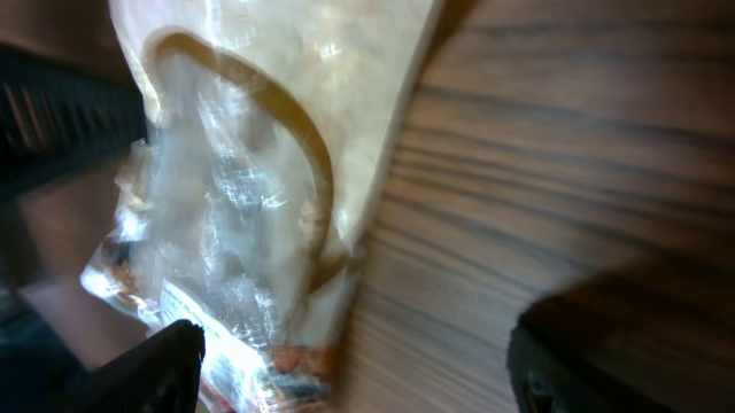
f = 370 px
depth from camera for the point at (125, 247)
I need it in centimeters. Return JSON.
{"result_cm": 19.1}
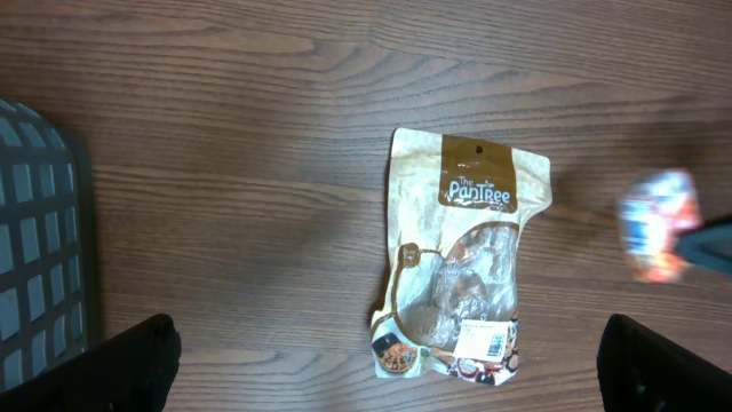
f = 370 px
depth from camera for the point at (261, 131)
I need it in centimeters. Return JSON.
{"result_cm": 32.0}
